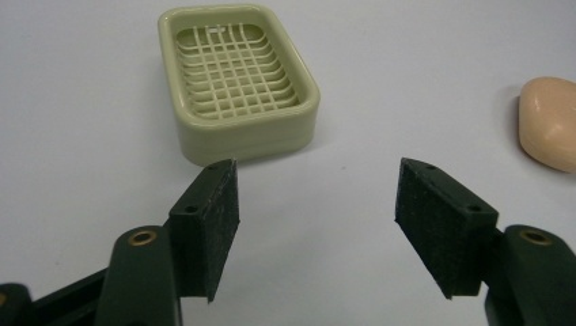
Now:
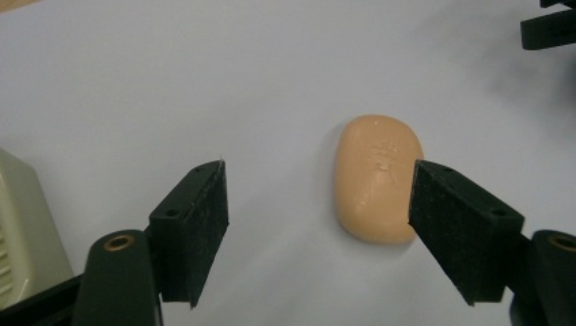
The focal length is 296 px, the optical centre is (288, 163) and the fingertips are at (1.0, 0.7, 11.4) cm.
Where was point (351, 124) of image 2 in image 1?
[529, 84]
